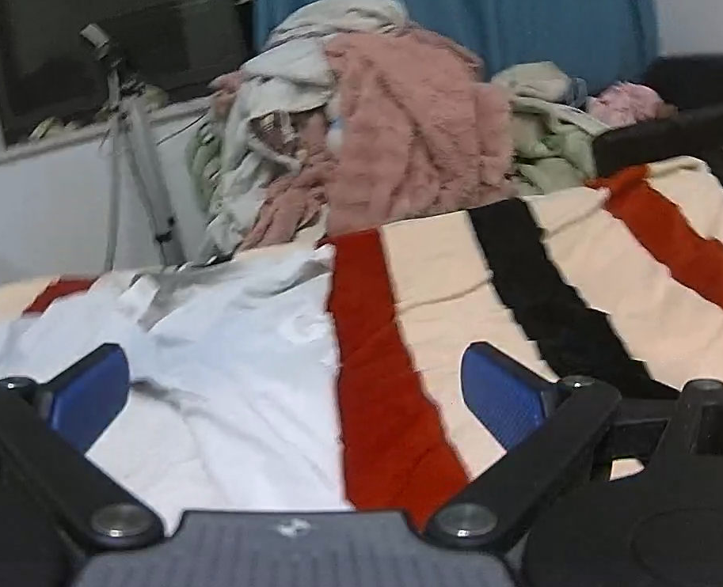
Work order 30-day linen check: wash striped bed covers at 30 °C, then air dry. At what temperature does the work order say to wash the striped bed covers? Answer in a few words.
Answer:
30 °C
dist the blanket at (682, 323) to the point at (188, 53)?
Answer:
About 173.6 cm.
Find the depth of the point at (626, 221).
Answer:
About 68.4 cm.
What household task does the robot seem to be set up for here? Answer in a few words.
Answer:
Handling or folding laundry
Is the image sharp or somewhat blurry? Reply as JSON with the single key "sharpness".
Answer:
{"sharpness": "somewhat blurry"}
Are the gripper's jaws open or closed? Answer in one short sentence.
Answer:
The gripper's jaws are open.
